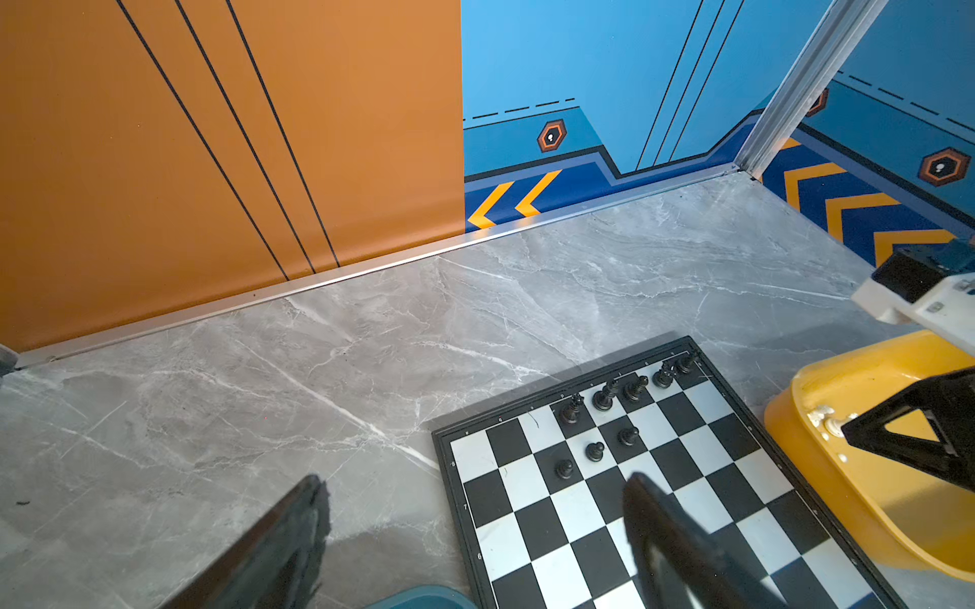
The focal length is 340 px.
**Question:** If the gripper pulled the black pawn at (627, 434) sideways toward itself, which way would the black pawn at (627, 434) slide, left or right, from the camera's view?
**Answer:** left

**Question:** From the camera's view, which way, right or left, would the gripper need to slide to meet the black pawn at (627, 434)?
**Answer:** right

